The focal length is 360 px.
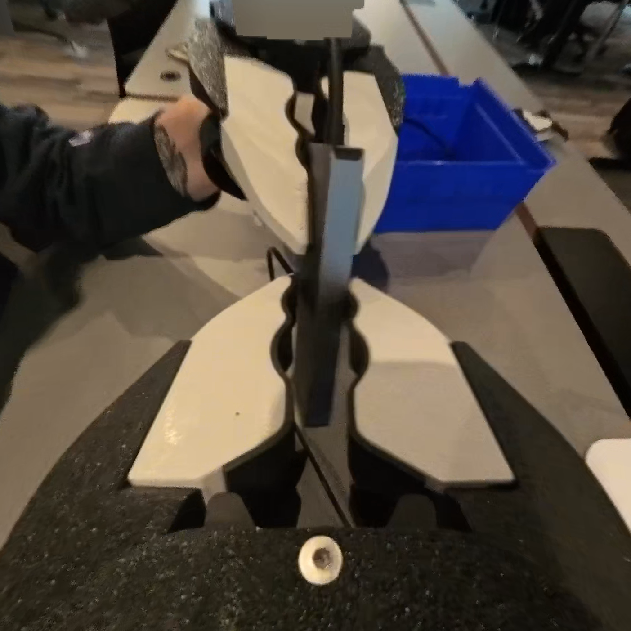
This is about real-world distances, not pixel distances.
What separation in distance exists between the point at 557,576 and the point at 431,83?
1.886 feet

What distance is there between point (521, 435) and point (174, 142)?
0.27m

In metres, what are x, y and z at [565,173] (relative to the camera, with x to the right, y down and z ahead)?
(0.392, -0.223, 0.557)

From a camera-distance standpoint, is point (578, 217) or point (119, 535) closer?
point (119, 535)

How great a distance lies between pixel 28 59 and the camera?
2.14 metres

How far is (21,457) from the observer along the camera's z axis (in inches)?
10.60

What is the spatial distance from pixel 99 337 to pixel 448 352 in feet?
1.09

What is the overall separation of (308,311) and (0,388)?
12.21 inches

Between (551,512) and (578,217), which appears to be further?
(578,217)

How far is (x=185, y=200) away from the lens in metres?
0.29

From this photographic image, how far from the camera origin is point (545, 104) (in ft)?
7.80

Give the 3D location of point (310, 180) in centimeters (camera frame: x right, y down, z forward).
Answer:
(-0.2, -4.4, 11.7)

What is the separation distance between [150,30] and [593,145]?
2.38 m

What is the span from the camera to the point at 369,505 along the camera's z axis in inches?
10.54

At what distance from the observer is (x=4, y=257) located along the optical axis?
0.35m

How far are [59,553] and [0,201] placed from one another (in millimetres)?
344

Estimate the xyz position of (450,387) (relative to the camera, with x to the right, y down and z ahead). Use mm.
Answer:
(30, 16, 80)

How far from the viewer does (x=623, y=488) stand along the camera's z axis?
0.28 meters

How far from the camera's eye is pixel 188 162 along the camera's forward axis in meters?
0.26

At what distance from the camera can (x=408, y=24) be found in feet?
2.98
